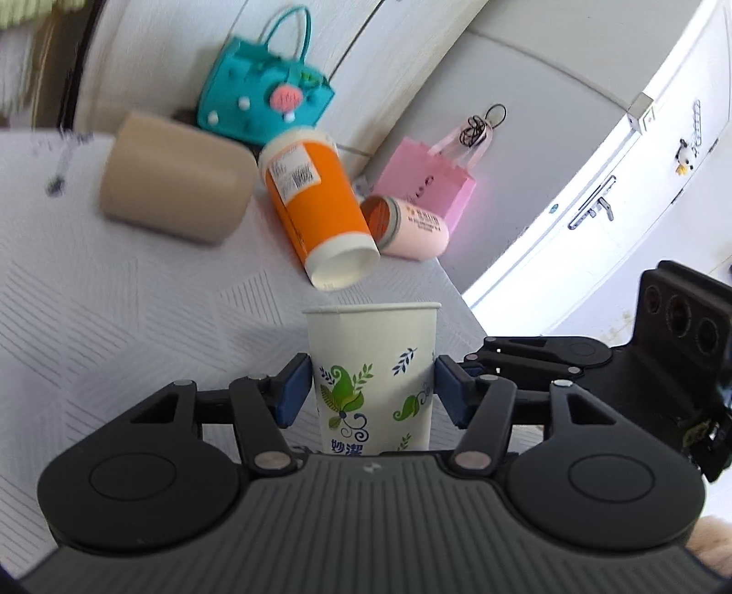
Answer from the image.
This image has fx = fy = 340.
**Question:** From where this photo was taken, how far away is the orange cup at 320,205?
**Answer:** About 25.7 centimeters from the camera.

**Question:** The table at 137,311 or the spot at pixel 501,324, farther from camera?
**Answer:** The spot at pixel 501,324.

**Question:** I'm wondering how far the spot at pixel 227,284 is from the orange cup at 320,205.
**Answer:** I'd say 9.2 centimeters.

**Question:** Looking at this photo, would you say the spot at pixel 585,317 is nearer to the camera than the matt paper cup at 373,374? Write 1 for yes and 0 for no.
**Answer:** 0

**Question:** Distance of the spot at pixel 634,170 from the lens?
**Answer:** The depth is 77.2 centimeters.

